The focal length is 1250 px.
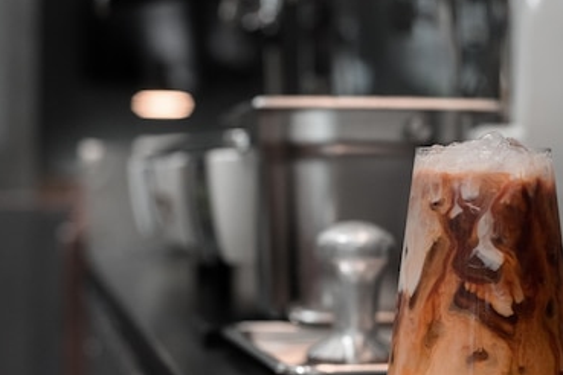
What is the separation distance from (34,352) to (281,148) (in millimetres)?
1814

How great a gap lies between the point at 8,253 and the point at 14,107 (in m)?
0.77

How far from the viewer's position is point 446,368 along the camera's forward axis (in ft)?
1.83

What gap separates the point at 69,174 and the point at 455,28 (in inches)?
117

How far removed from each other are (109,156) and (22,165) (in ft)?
3.20

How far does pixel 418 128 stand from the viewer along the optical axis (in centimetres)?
105

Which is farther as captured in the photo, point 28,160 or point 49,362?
point 28,160

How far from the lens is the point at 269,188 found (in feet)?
3.47

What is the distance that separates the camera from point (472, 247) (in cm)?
56

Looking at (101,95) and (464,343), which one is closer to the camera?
(464,343)

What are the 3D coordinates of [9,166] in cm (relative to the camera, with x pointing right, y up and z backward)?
(-73, 6, -341)

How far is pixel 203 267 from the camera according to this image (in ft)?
5.66

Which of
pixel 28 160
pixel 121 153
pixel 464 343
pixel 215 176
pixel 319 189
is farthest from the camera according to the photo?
pixel 28 160

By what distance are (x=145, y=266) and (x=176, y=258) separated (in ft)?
0.61

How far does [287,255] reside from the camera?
1064 millimetres

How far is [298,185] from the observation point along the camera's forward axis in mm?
1058

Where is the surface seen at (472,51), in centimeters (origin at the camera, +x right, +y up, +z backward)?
(23, 16, -152)

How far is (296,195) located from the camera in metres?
1.06

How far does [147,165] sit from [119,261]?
17 centimetres

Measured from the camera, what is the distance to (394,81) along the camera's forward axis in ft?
5.32

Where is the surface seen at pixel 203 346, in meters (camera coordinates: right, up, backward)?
(-0.06, -0.12, -0.98)

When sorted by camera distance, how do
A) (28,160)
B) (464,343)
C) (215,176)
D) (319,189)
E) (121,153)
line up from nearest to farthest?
1. (464,343)
2. (319,189)
3. (215,176)
4. (121,153)
5. (28,160)

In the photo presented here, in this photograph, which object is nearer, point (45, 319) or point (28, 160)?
point (45, 319)
